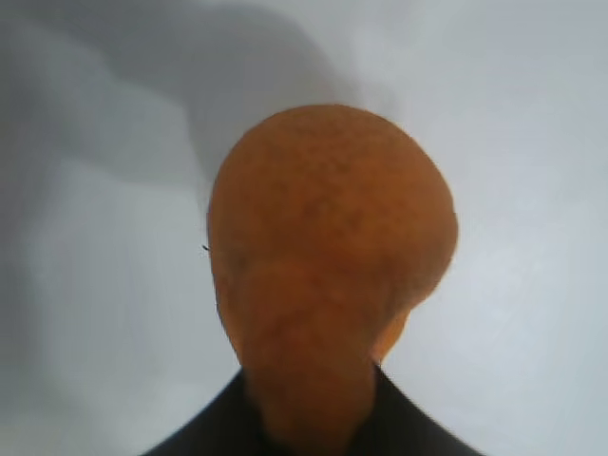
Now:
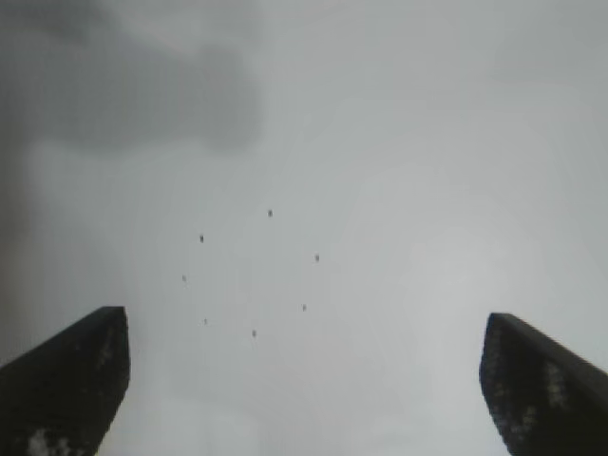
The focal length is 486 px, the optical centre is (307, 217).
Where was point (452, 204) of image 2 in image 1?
out of view
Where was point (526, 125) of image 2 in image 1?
out of view
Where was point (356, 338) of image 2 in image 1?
[465, 387]
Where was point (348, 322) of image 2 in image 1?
[455, 363]
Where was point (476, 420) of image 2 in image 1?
out of view
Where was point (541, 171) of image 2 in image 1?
out of view
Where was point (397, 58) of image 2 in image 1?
out of view
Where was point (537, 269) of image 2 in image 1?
out of view
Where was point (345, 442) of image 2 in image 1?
out of view
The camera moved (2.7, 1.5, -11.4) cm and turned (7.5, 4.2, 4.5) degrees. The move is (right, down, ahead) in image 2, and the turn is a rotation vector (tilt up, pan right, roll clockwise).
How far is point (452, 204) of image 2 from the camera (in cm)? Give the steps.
Same point in image 1: out of view, so can't triangulate
Depth by eye ≈ 30.7 cm
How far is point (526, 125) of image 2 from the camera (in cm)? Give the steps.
Same point in image 1: out of view, so can't triangulate
Depth by eye ≈ 30.2 cm
